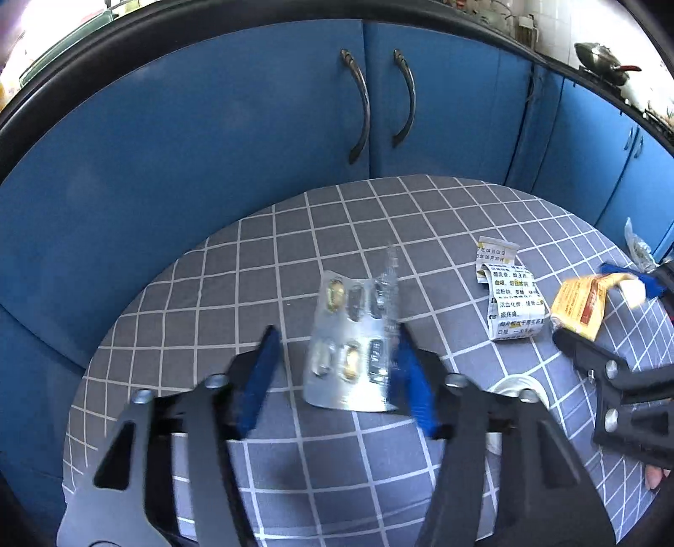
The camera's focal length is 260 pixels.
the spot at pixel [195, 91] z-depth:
10.9 cm
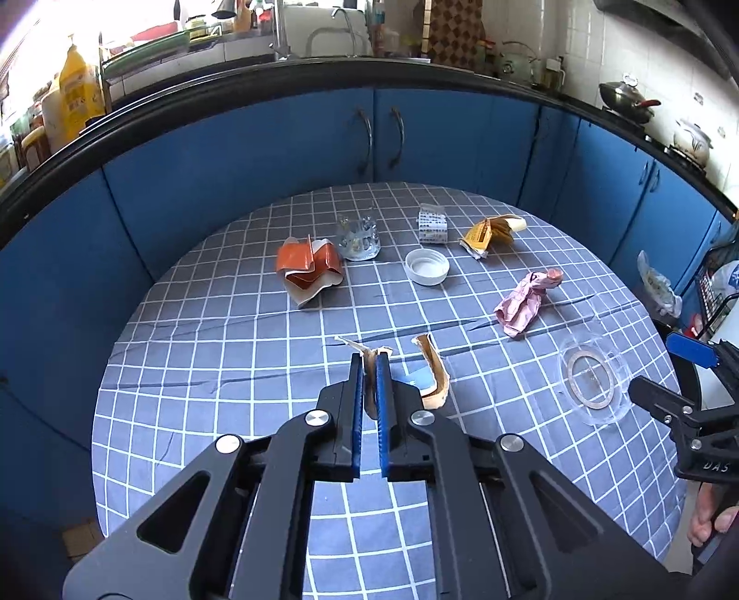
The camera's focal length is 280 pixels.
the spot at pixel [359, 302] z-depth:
23.5 cm
